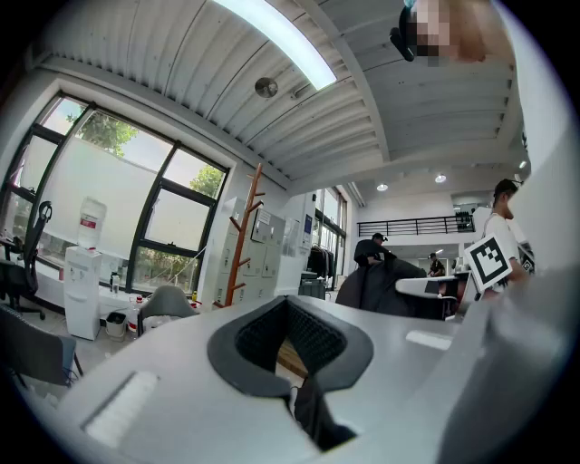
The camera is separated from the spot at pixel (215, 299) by 4.3 feet.
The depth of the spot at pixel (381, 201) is 23.0 feet.
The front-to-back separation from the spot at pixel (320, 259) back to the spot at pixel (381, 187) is 9.2 feet.
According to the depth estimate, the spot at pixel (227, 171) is 7.2 feet from the camera.
